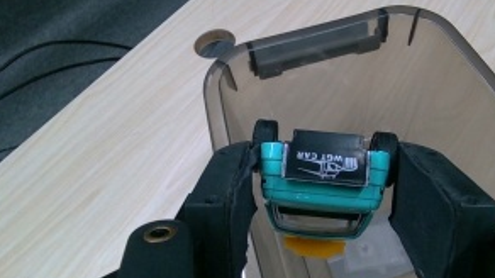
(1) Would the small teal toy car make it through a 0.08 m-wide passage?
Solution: yes
